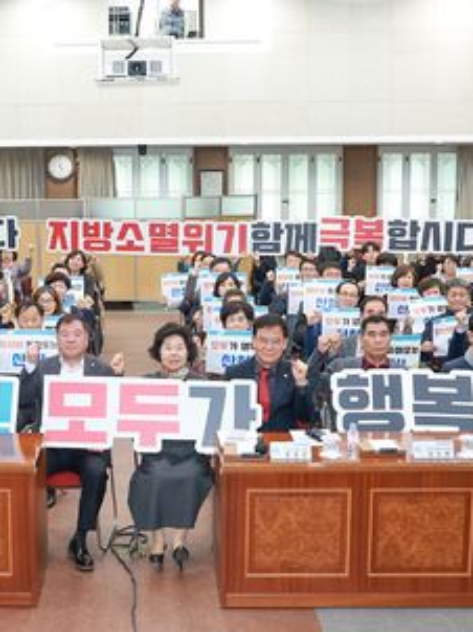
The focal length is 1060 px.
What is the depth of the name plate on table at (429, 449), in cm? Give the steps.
Edge pixels: (408, 449), (455, 449)
Physical size ≈ 22.2 cm
Apparent size = 455 - 408 = 47 px
Distance = focal length · physical size / apparent size = 1060 · 22.2 / 47 = 500.7 cm
